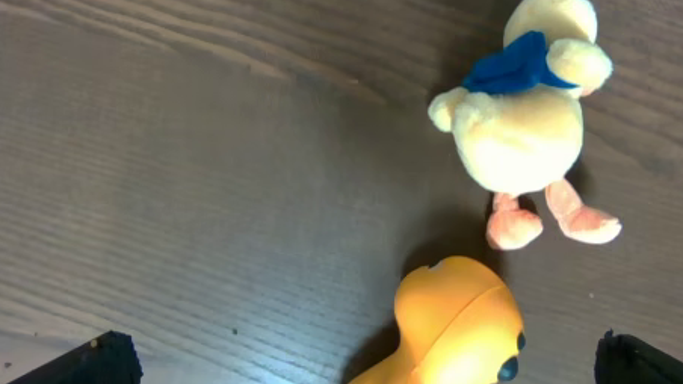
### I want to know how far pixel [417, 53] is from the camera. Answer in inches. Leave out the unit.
11.9

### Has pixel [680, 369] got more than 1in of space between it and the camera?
yes

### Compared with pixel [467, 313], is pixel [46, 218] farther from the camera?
yes

